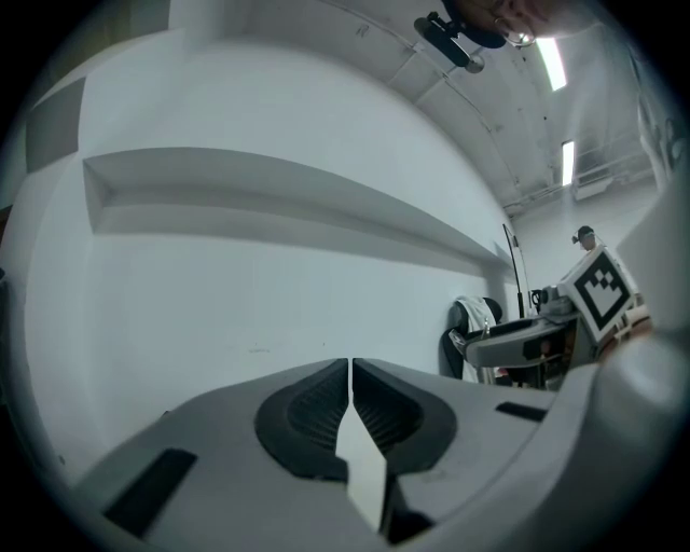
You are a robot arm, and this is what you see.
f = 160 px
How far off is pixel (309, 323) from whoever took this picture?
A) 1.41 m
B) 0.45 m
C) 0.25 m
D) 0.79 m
B

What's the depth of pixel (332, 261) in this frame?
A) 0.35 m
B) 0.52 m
B

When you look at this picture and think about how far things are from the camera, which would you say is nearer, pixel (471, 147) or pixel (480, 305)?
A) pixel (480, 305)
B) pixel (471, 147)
A

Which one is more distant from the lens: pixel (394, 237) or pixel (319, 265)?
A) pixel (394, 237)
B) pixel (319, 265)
A

